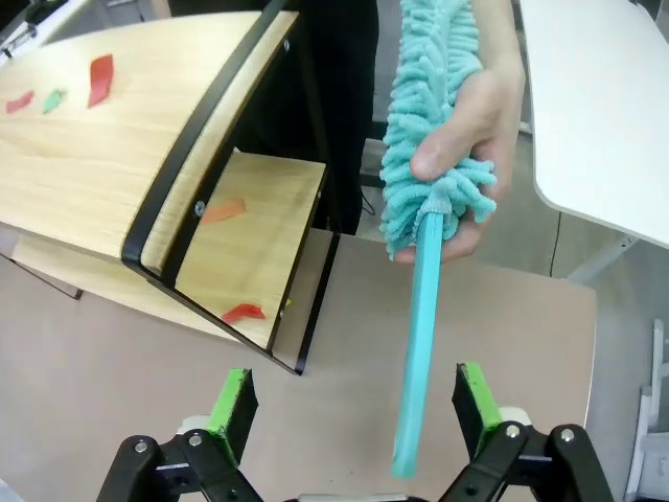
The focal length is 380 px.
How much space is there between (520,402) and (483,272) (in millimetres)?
183

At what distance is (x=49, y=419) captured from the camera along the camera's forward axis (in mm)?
447

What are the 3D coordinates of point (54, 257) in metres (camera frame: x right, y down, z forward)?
(-0.339, -0.002, 0.374)

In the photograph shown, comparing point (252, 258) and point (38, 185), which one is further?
point (252, 258)

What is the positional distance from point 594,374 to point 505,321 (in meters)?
1.14

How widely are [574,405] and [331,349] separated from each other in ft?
1.12

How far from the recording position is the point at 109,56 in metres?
0.21

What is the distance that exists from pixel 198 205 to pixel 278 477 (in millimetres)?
379

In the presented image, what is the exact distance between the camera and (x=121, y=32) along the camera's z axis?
0.25 meters

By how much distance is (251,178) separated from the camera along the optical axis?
0.39 metres

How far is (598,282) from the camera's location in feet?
4.34

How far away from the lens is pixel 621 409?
1114 mm

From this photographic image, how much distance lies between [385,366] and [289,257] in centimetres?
20.3

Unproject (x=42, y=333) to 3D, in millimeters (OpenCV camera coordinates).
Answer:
(-502, 127, 508)

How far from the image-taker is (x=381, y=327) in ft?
1.56

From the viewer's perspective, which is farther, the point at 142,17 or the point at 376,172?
the point at 142,17

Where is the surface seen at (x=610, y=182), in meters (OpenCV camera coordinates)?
(0.502, -0.139, 0.538)

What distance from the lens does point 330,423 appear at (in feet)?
1.42

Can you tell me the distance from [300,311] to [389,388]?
0.15 metres

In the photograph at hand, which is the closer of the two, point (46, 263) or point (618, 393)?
point (46, 263)

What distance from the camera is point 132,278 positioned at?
0.35 metres

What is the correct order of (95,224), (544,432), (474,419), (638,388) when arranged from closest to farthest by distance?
(474,419) → (95,224) → (544,432) → (638,388)

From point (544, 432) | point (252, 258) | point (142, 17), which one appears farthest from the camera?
point (142, 17)
